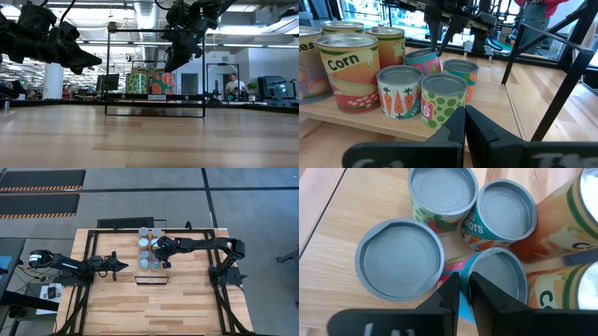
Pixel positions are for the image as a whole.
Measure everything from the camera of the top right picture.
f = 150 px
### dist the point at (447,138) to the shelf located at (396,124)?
Roughly 17.2cm.

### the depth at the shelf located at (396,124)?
It's roughly 21.3cm from the lens.

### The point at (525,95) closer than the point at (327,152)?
No.

